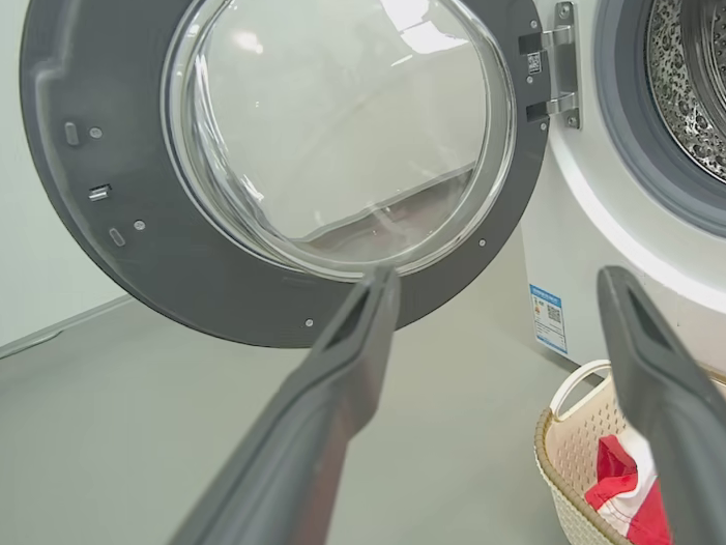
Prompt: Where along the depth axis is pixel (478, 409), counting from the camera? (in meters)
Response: 0.769 meters, roughly.

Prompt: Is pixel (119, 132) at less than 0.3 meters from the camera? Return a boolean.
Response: false

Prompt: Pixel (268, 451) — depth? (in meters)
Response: Its depth is about 0.075 meters.

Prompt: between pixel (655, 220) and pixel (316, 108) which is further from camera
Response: My answer is pixel (655, 220).

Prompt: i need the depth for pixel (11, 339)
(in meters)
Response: That's 1.175 meters.

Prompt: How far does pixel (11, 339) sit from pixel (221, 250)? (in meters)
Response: Around 0.930 meters.

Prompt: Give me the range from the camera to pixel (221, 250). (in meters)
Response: 0.466 meters or so.

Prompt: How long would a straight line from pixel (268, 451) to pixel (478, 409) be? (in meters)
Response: My estimate is 0.745 meters.

